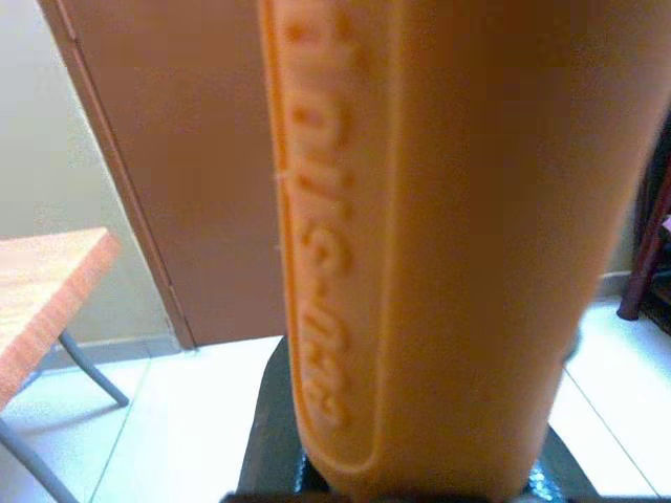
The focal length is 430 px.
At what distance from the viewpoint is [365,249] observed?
5.3 cm

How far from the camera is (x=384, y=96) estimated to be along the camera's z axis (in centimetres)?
4.5

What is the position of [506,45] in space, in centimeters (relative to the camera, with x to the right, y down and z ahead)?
(1.6, -1.9, 3.9)

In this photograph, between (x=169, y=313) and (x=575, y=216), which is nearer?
(x=575, y=216)

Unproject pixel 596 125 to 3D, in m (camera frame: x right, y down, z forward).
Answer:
(0.025, -0.013, 0.042)

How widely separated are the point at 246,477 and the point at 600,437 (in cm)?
104.7

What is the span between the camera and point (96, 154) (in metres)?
0.95

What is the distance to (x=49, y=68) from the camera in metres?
0.86

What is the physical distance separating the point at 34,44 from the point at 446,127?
108.6cm

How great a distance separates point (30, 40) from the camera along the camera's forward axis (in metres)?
0.84

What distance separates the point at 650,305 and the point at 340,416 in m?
1.36

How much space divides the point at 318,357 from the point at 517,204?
0.118 feet

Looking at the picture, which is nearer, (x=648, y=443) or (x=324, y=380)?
(x=324, y=380)

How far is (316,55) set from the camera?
0.05 meters

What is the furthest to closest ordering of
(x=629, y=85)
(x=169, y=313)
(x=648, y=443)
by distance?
(x=169, y=313) → (x=648, y=443) → (x=629, y=85)

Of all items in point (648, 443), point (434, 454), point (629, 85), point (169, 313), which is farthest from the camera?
point (169, 313)

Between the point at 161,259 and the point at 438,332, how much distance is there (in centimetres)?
114.0

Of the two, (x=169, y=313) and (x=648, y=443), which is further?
(x=169, y=313)

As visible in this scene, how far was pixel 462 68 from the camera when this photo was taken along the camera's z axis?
41mm

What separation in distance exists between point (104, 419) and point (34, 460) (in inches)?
10.22

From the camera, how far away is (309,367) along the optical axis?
0.217ft

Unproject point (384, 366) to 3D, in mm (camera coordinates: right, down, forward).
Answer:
(6, 15, 58)

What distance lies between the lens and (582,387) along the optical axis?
994 mm
